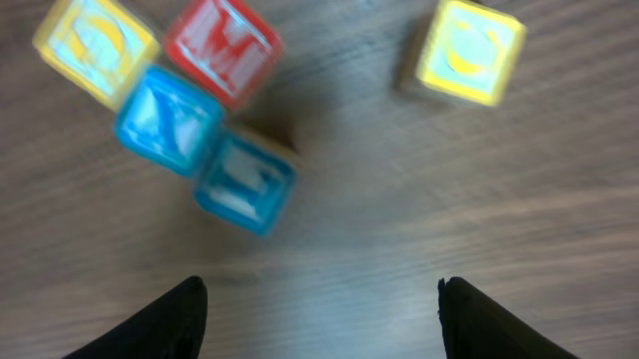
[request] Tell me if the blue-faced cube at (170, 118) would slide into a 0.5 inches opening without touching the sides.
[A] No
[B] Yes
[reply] [A]
